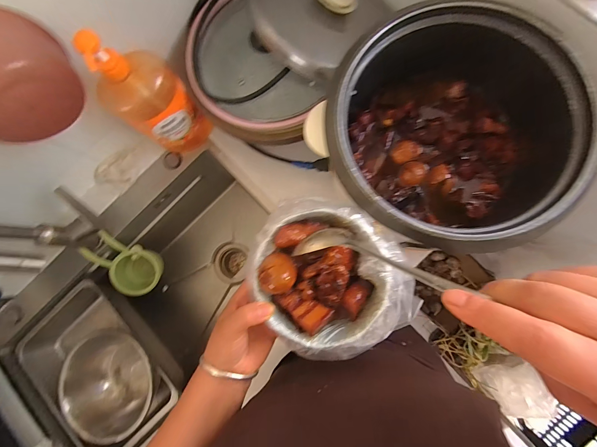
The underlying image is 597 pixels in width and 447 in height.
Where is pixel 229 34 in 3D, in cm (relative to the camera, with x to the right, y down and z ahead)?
(-12.4, -34.1, 50.3)

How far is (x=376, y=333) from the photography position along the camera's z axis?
0.281 metres

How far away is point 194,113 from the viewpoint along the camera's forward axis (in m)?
0.531

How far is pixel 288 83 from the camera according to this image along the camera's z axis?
509 mm

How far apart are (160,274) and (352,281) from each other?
0.530 metres

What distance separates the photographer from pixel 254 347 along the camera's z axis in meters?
0.329

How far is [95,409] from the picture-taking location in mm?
580

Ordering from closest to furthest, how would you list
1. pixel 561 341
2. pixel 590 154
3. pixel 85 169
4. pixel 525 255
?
pixel 561 341 < pixel 590 154 < pixel 85 169 < pixel 525 255

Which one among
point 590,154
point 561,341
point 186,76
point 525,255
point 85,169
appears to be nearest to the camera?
point 561,341

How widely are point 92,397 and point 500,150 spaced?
0.890 m

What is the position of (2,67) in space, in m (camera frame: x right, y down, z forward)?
(-0.354, -0.187, 0.333)

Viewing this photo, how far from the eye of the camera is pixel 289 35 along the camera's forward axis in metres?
0.409

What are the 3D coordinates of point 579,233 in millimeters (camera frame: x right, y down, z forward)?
(554, 20, 550)

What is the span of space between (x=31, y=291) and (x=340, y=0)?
2.804 feet

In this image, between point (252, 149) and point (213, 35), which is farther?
point (252, 149)

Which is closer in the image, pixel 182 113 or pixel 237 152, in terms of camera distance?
pixel 182 113

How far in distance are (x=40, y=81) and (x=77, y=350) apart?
1.799 ft

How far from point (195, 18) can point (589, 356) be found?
63.5cm

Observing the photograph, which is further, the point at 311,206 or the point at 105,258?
the point at 105,258

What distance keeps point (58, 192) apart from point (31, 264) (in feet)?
0.835

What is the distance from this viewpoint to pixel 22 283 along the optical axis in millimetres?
576

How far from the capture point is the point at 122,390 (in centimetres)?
63.8

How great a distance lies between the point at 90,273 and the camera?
60.8 centimetres
